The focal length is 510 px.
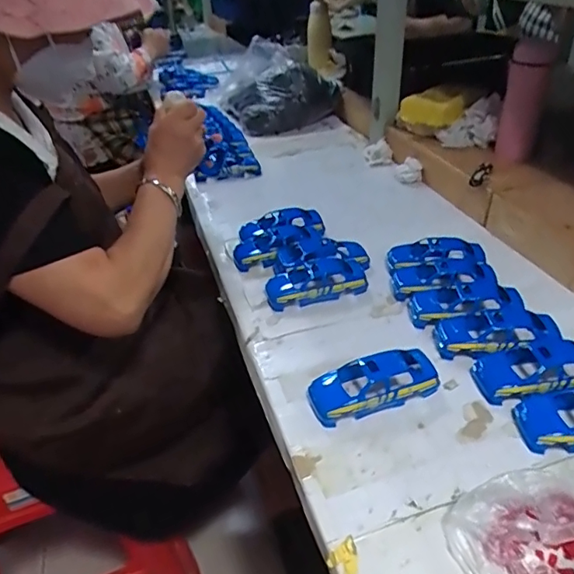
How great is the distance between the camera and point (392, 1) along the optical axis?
1.022 m

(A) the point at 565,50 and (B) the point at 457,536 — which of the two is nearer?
(B) the point at 457,536

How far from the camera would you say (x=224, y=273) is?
74.0 centimetres

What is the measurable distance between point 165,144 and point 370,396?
440 millimetres

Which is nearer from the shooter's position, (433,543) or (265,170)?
(433,543)

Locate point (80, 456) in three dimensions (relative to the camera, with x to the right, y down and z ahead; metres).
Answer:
(-0.311, 0.255, 0.776)

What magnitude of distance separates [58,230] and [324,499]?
0.404 meters

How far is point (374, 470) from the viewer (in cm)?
45.7

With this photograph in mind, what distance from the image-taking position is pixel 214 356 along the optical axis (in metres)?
0.795

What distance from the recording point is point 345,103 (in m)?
1.396

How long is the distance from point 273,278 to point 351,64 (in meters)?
0.955

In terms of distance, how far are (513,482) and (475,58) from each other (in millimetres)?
1043

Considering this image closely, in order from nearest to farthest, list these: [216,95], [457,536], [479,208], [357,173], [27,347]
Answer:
1. [457,536]
2. [27,347]
3. [479,208]
4. [357,173]
5. [216,95]

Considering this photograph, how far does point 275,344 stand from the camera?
607 millimetres

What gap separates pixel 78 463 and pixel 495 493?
0.625m

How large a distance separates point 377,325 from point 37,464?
0.546 meters

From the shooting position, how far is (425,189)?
955 millimetres

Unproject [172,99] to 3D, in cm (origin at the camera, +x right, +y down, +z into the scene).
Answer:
(-16.5, -27.1, 73.9)

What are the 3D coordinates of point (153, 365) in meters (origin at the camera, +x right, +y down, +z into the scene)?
(-0.201, 0.118, 0.772)

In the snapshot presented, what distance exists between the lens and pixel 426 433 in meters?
0.488

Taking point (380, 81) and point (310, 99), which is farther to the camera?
point (310, 99)

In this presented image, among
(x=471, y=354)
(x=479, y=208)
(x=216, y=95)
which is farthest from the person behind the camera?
(x=216, y=95)

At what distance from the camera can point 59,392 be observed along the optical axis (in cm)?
68.0
